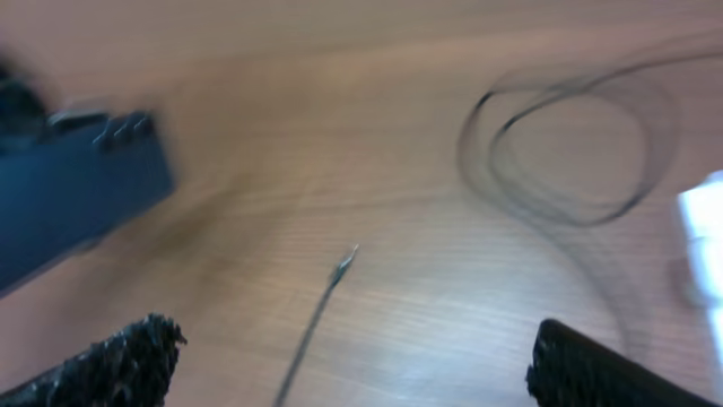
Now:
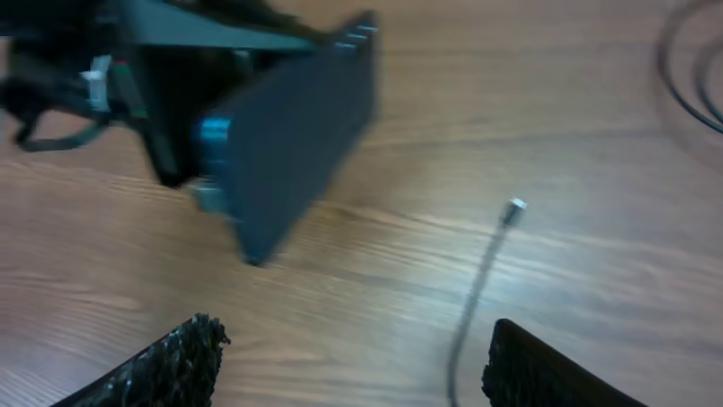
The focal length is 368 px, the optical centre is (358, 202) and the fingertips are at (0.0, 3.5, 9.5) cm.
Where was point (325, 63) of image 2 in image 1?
[65, 154]
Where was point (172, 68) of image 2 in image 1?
out of view
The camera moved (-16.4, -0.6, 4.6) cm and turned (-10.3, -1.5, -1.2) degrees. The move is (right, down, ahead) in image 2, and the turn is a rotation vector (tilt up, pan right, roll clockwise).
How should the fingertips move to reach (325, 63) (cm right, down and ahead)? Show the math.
Same point in image 1: (65, 154)
Lens distortion: small
With the camera's turn undone = (65, 154) rotated by (10.3, 1.5, 1.2) degrees = (70, 80)
Parallax in x = 70 - 325 = -255 px
Pixels from centre = 70 - 358 = -288 px
Depth = (focal length · move right - pixels from centre · move ahead) / parallax = (368 · (-16.4) - (-288) · 4.6) / (-255) = (-6035.2 - (-1324.8)) / (-255) = -4710.4 / (-255) = 18.5 cm
Right of the camera = (x - centre x) · depth / focal length = (325 - 358) · 18.5 / 368 = -1.7 cm
Down from the camera = (y - centre y) · depth / focal length = (63 - 202) · 18.5 / 368 = -7.0 cm
From the fingertips = (right, down, depth) - fingertips = (-1.7, -7.0, 18.5) - (0.0, 3.5, 9.5) = (-1.7, -10.5, 9.0) cm
Between the fingers? no
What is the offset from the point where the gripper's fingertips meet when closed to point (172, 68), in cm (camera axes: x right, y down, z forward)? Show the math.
Same point in image 1: out of view, so can't triangulate
Estimated depth ≈ 18.4 cm
Right of the camera = (x - centre x) · depth / focal length = (172 - 358) · 18.4 / 368 = -9.3 cm
Down from the camera = (y - centre y) · depth / focal length = (68 - 202) · 18.4 / 368 = -6.7 cm
From the fingertips = (right, down, depth) - fingertips = (-9.3, -6.7, 18.4) - (0.0, 3.5, 9.5) = (-9.3, -10.2, 8.9) cm
Between the fingers? no
